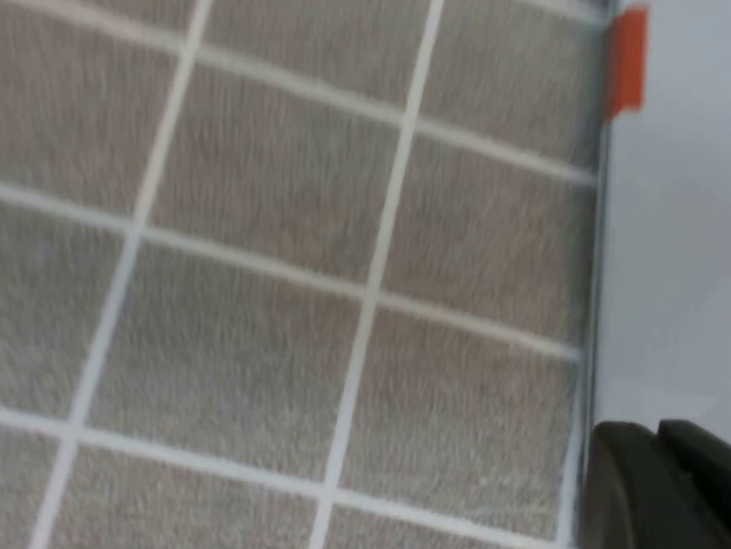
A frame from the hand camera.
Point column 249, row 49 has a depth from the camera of 0.198 m.
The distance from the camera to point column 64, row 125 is 0.183 m.
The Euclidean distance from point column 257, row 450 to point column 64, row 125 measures 0.086 m.
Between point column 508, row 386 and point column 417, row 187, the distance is 0.054 m.
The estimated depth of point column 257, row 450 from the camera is 0.174 m.
